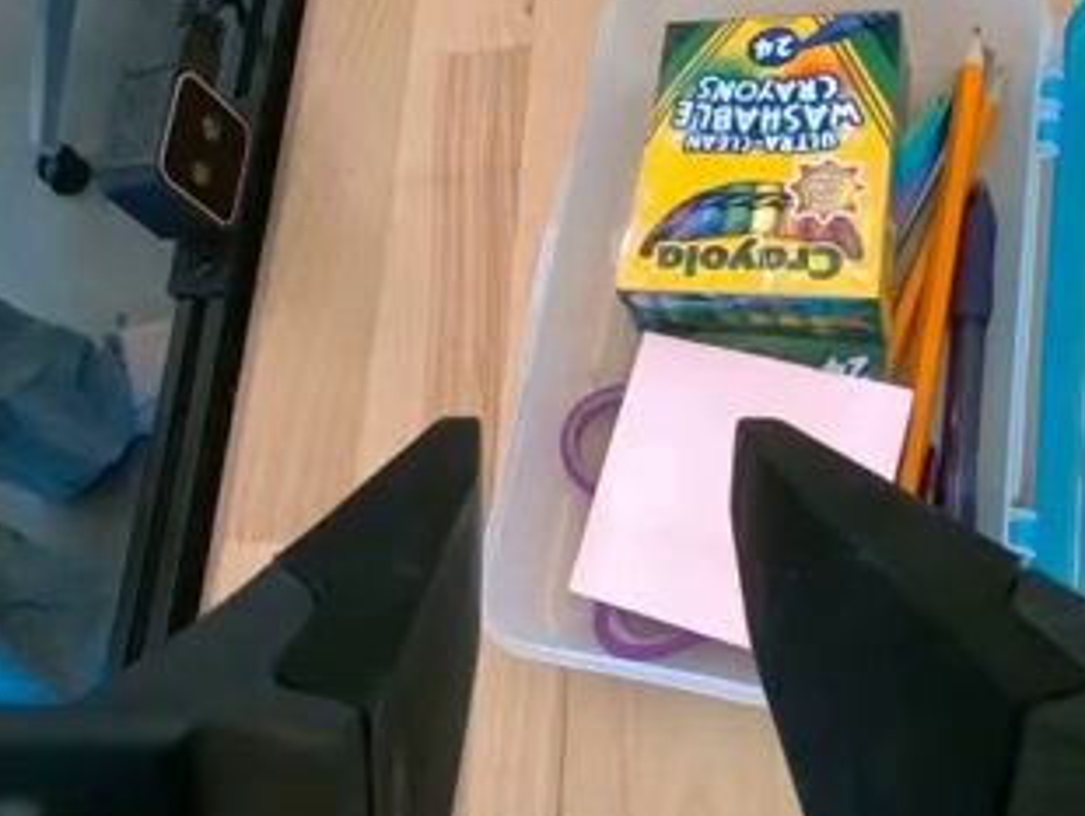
the orange pencil at (953, 190) z distance from camera: 0.322 m
the yellow-green crayon box at (764, 173) z distance from camera: 0.318 m
the pink notepad at (670, 478) z distance from camera: 0.312 m
the yellow-green crayon box at (764, 173) longest dimension: 0.100 m
the yellow-green crayon box at (764, 173) width (real): 0.071 m
